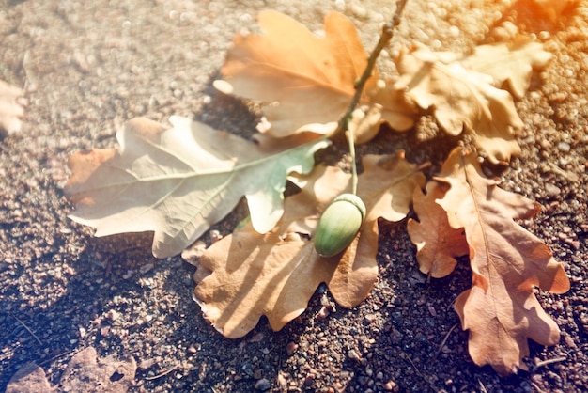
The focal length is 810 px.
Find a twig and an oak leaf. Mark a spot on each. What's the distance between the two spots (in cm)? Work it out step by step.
Twig: pixel (444, 340), depth: about 29.3 cm
Oak leaf: pixel (179, 180), depth: about 31.1 cm
Difference across the image: about 11.5 cm
Depth difference = 31.1 - 29.3 = 1.8 cm
Distance = sqrt(difference across the image^2 + depth difference^2) = sqrt(11.5^2 + 1.8^2) = 11.6 cm
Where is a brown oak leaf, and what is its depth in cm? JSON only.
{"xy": [294, 253], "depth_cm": 29.9}
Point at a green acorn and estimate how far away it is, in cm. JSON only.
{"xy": [339, 225], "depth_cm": 29.0}
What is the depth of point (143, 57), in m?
0.356
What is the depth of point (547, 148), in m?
0.322
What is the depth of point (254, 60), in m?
0.317
